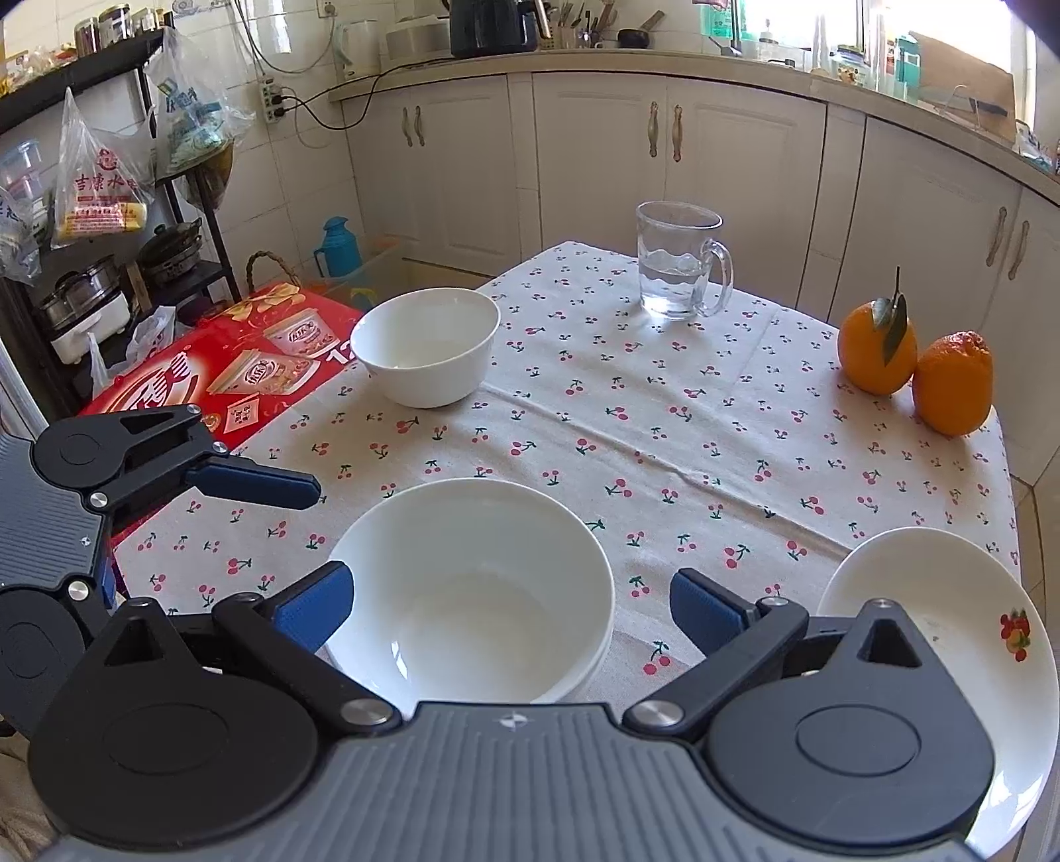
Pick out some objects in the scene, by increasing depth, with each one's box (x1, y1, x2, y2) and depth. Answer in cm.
orange fruit: [837, 294, 918, 396], 32.4 cm
clear glass mug: [637, 201, 733, 319], 38.6 cm
white bowl: [350, 287, 501, 408], 39.1 cm
white plastic bag: [147, 28, 254, 177], 76.5 cm
white plastic bag: [87, 306, 176, 399], 79.8 cm
blue thermos jug: [313, 216, 362, 278], 150.7 cm

